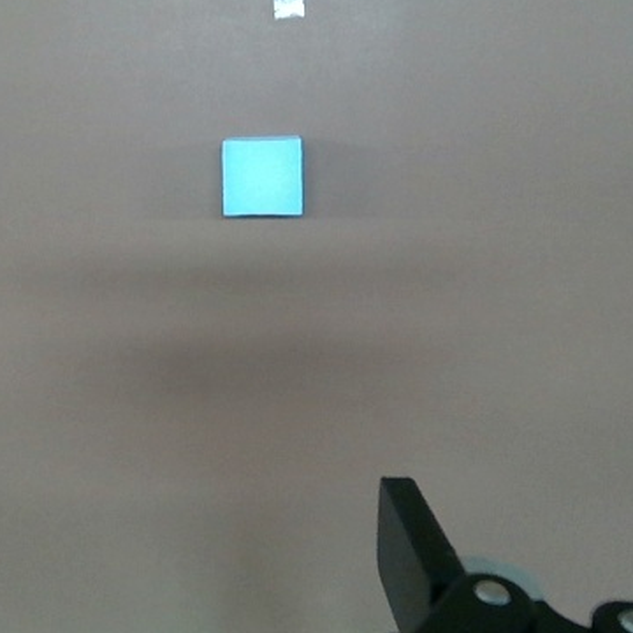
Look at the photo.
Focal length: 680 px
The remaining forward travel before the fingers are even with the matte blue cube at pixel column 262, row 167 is 38.2 centimeters.
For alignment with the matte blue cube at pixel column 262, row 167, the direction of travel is right.
